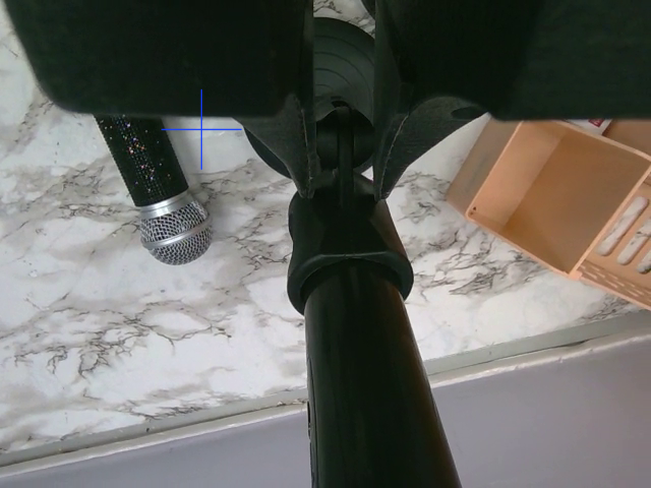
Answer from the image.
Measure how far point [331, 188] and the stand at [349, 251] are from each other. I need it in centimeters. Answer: 3.5
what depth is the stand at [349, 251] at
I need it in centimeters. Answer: 12.3
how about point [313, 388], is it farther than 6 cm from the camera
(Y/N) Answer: Y
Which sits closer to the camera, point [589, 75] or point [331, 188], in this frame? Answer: point [589, 75]
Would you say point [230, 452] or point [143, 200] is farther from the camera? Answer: point [230, 452]
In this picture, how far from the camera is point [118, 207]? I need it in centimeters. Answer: 31.1
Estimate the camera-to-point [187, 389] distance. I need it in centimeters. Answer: 38.7
